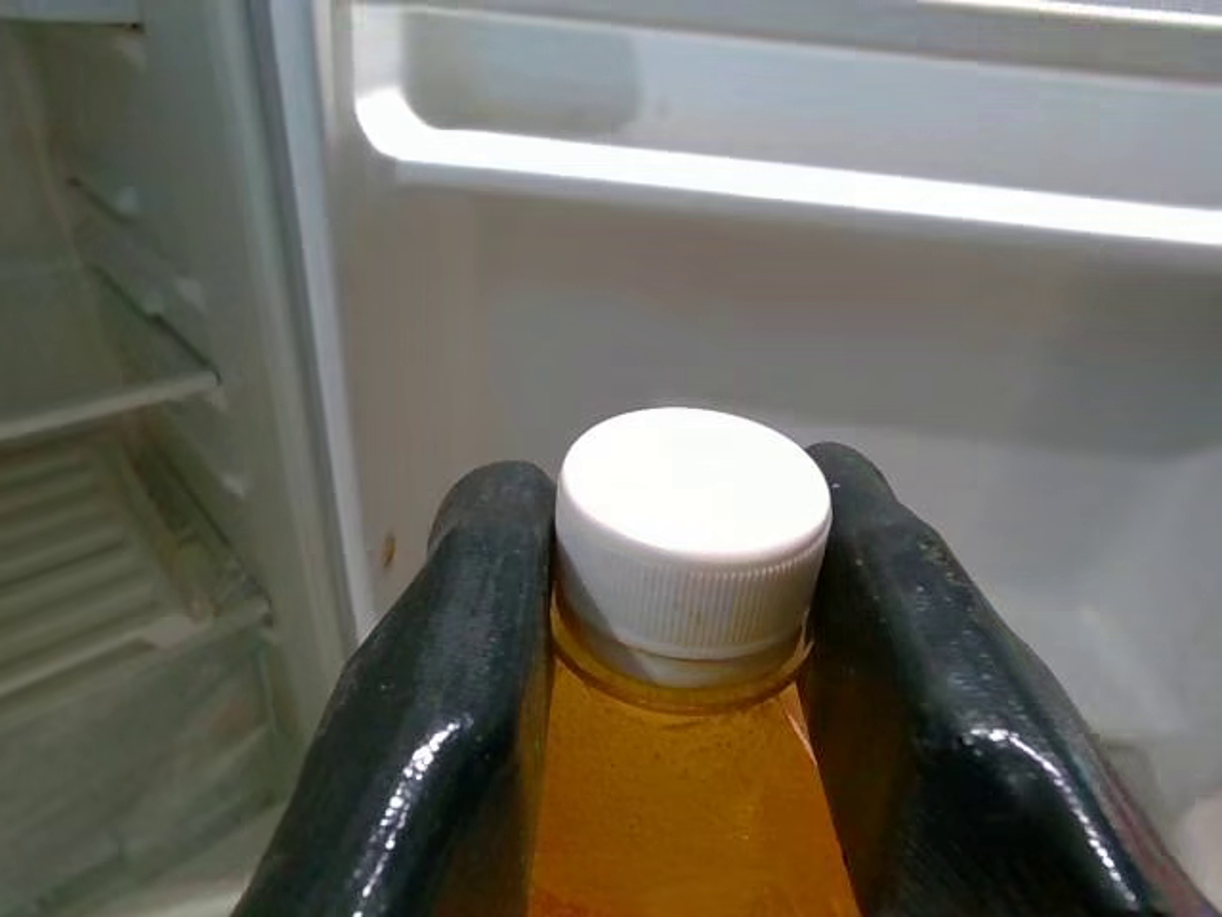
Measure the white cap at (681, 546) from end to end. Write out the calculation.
Physical size ≈ 2.5 cm
Endpoints: (559, 533), (819, 562)
Size in pixels = √((819 - 559)² + (562 - 533)²) = 262 px
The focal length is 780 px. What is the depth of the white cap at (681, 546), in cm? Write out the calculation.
Depth = focal length · physical size / size in pixels = 780 · 2.5 / 262 = 7.4 cm
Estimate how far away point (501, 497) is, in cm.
8.1
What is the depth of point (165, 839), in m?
0.567
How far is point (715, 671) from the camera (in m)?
0.074
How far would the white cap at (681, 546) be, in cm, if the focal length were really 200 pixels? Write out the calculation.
Depth = focal length · physical size / size in pixels = 200 · 2.5 / 262 = 1.9 cm
